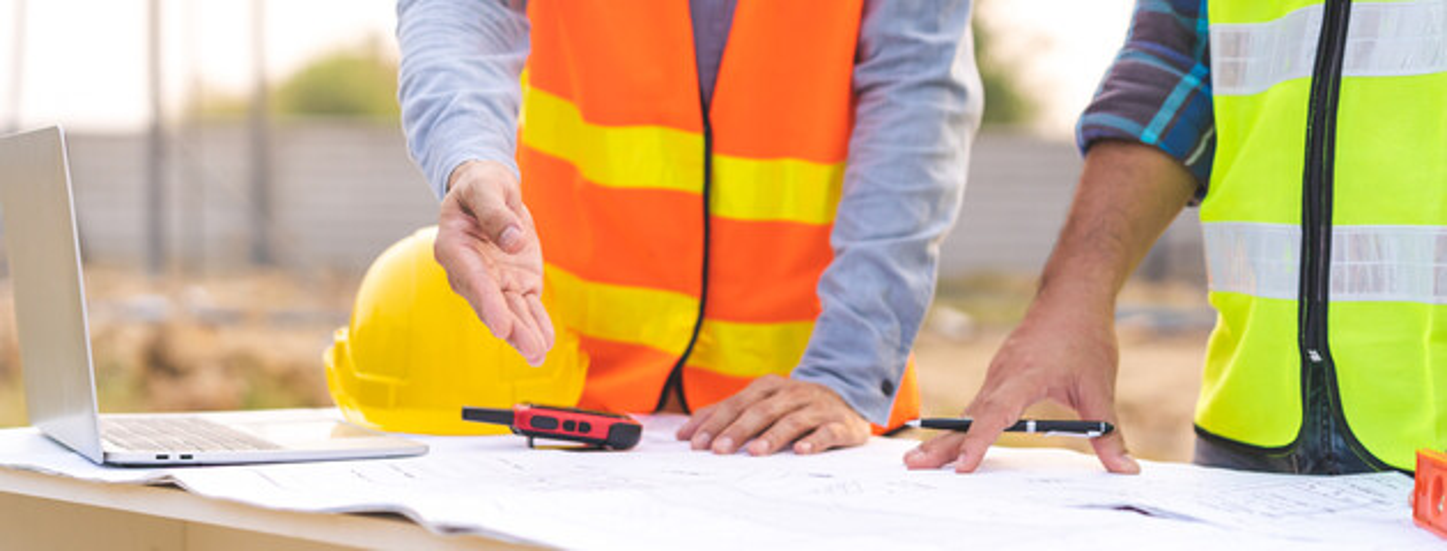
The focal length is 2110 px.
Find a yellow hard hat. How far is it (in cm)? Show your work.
Pixel: (435, 352)
Edge pixels: (338, 329), (577, 396)
Size in the image = sqrt((577 - 338)^2 + (396 - 329)^2) = 248 px
True size: about 23.1 cm
Distance from the camera = focal length * true size / size in the image = 2110 * 23.1 / 248 = 196.5 cm
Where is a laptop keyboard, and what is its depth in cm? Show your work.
Pixel: (178, 435)
Edge pixels: (102, 430), (279, 446)
Size in the image = sqrt((279 - 102)^2 + (446 - 430)^2) = 178 px
True size: about 14.9 cm
Distance from the camera = focal length * true size / size in the image = 2110 * 14.9 / 178 = 176.6 cm
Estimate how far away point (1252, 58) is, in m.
1.838
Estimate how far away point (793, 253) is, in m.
2.085
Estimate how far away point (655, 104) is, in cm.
205.3
